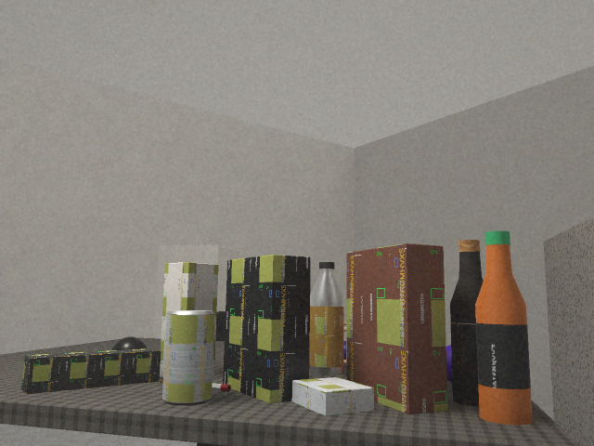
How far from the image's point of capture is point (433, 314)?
2.134 feet

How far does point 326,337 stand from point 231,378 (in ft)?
0.732

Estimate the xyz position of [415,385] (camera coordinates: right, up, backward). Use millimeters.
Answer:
(151, -206, -625)

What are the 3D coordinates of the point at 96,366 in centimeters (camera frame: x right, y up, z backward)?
(-31.2, -22.3, -76.3)

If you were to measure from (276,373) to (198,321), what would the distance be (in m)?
0.129

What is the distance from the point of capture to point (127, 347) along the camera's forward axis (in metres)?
0.869

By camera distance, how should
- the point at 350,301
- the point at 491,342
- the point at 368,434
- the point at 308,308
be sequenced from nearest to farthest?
1. the point at 368,434
2. the point at 491,342
3. the point at 308,308
4. the point at 350,301

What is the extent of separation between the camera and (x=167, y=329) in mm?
670

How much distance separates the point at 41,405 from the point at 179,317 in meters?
0.210

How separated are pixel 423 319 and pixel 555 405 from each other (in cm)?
91.4

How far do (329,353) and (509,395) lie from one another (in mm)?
390

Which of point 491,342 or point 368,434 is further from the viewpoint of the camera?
point 491,342

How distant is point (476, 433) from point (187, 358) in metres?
0.363

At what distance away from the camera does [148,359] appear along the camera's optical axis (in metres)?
0.816

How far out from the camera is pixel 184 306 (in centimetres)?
85.0

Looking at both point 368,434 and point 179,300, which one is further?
point 179,300

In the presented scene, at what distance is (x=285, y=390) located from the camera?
2.233ft

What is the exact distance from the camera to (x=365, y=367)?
0.717m

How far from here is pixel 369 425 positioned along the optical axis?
56.3 centimetres

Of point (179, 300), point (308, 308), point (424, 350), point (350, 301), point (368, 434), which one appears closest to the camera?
point (368, 434)

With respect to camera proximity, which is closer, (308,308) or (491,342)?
(491,342)

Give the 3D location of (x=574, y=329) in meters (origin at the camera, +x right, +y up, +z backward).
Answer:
(0.635, -0.243, -1.120)

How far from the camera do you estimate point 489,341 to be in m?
0.599
